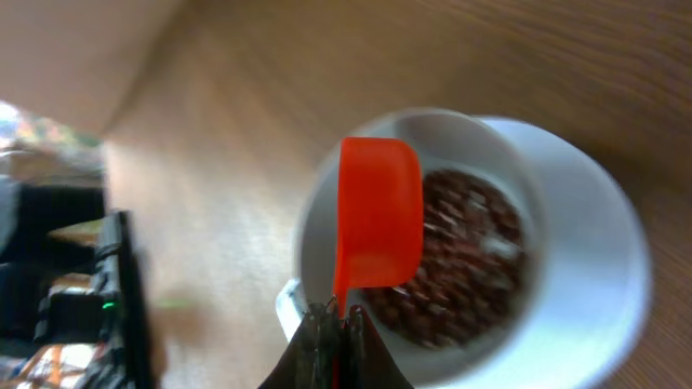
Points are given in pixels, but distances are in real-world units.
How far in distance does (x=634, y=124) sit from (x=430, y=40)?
0.158 metres

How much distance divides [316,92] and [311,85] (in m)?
0.013

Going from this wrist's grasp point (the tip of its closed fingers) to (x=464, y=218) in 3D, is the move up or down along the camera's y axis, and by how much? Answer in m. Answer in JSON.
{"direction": "up", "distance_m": 0.022}

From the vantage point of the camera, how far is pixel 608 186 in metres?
0.152

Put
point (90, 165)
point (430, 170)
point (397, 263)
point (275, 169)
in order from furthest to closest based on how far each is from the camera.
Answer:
point (90, 165) → point (275, 169) → point (430, 170) → point (397, 263)

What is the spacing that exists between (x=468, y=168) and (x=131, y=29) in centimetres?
84.4

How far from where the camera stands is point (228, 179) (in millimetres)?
419

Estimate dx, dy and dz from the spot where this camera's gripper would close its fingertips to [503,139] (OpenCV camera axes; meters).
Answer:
(0.062, -0.056, 0.039)

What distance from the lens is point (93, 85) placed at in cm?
78.3

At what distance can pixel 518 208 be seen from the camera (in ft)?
0.526

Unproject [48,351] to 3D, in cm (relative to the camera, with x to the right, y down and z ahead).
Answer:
(-32.5, 17.4, 38.4)

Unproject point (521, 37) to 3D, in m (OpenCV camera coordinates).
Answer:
(0.121, -0.106, 0.236)

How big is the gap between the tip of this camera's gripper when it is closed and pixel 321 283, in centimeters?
9.3

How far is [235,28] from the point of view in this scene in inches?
20.97

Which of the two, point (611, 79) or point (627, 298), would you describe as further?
point (611, 79)

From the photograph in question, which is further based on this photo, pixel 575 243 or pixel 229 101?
pixel 229 101

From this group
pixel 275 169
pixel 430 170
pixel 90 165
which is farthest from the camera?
pixel 90 165

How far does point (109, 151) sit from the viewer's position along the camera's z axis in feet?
2.505

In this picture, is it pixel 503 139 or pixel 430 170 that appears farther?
pixel 430 170

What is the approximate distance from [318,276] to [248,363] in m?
0.176

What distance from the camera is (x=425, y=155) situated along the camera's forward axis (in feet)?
0.613

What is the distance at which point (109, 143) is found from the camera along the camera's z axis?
0.783m

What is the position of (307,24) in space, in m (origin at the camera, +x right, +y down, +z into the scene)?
(-0.041, -0.198, 0.408)

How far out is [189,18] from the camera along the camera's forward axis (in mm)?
682

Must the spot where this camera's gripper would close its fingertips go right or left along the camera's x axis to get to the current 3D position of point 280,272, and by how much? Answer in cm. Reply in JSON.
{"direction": "left", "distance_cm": 5.6}

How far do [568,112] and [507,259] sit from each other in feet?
0.350

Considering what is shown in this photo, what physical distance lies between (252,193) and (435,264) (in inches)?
9.93
